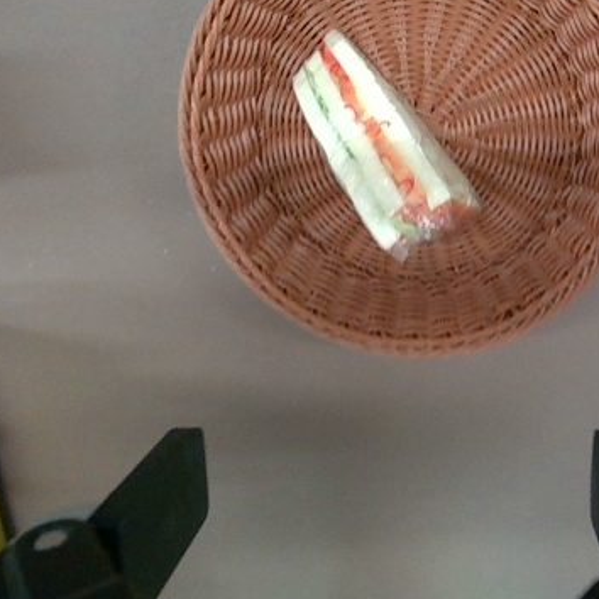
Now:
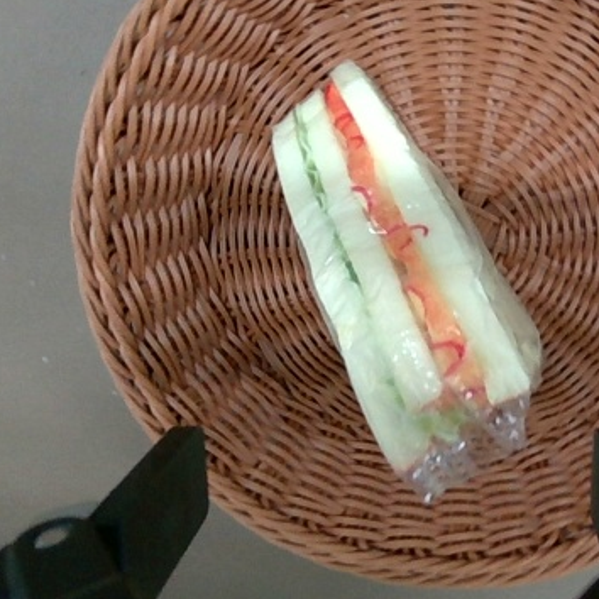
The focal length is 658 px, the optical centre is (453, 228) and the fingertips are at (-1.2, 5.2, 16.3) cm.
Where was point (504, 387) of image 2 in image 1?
[436, 198]
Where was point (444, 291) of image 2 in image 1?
[400, 153]
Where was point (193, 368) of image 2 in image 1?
[264, 237]
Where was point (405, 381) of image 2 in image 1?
[384, 203]
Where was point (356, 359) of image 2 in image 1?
[357, 197]
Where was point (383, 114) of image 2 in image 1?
[358, 60]
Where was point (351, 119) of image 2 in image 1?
[339, 65]
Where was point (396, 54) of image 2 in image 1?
[363, 21]
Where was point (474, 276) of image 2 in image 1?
[416, 143]
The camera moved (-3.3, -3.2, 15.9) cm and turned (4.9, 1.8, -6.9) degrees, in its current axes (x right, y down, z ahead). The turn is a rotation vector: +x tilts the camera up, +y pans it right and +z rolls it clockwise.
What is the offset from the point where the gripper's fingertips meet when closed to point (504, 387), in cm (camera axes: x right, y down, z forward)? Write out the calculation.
In image 1: (436, 198)
Lens distortion: small
Without the rotation = (436, 198) rotated by (-4.9, -1.8, 6.9) degrees = (416, 251)
Shift in y = 251 - 387 = -136 px
Pixels from centre = 251 - 228 = 23 px
Depth = (focal length · move down - pixels from centre · move ahead) / shift = (658 · (-3.2) - 23 · 15.9) / (-136) = (-2105.6 - 365.7) / (-136) = -2471.3 / (-136) = 18.2 cm
Right of the camera = (x - centre x) · depth / focal length = (504 - 453) · 18.2 / 658 = 1.4 cm
Down from the camera = (y - centre y) · depth / focal length = (387 - 228) · 18.2 / 658 = 4.4 cm
From the fingertips = (right, down, depth) - fingertips = (1.4, 4.4, 18.2) - (-1.2, 5.2, 16.3) = (2.6, -0.8, 1.9) cm
If I closed now, would that point be between the fingertips? no
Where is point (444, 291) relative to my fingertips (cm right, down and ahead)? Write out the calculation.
In image 1: (400, 153)
Lens distortion: small
Without the rotation = (400, 153) rotated by (-4.9, -1.8, 6.9) degrees = (386, 202)
Shift in y = 202 - 291 = -89 px
Pixels from centre = 202 - 228 = -26 px
Depth = (focal length · move down - pixels from centre · move ahead) / shift = (658 · (-3.2) - (-26) · 15.9) / (-89) = (-2105.6 - (-413.4)) / (-89) = -1692.2 / (-89) = 19.0 cm
Right of the camera = (x - centre x) · depth / focal length = (444 - 453) · 19.0 / 658 = -0.3 cm
Down from the camera = (y - centre y) · depth / focal length = (291 - 228) · 19.0 / 658 = 1.8 cm
From the fingertips = (right, down, depth) - fingertips = (-0.3, 1.8, 19.0) - (-1.2, 5.2, 16.3) = (0.9, -3.4, 2.7) cm
If I closed now, would that point be between the fingertips? no
